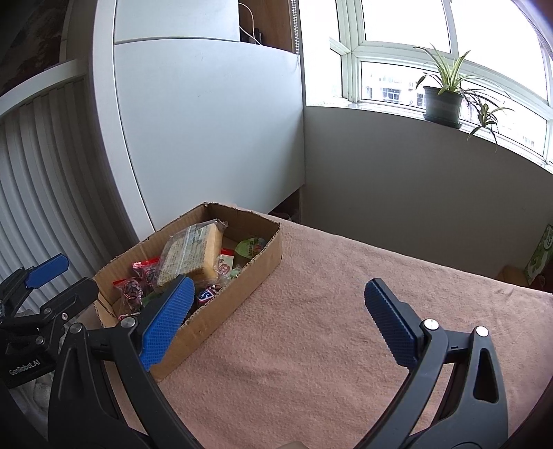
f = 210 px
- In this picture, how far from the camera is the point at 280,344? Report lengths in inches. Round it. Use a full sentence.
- The distance from the camera to the point at 280,344 is 8 in.
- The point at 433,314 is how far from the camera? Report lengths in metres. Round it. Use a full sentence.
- From where the picture was taken, the point at 433,314 is about 0.20 m away.
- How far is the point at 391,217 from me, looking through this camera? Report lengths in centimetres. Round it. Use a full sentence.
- The z-distance from the camera to the point at 391,217 is 72 cm.
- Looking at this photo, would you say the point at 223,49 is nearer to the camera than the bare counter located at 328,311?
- no
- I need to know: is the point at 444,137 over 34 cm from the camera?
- yes
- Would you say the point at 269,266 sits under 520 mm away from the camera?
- yes
